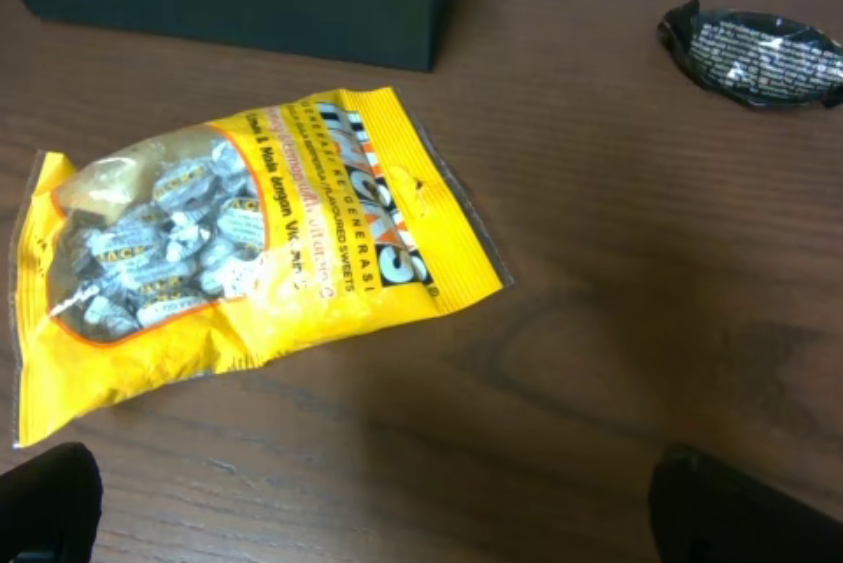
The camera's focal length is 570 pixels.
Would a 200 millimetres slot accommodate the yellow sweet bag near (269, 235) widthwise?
yes
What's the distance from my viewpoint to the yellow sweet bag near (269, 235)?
roughly 18.8 centimetres
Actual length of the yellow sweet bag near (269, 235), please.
roughly 16.3 centimetres
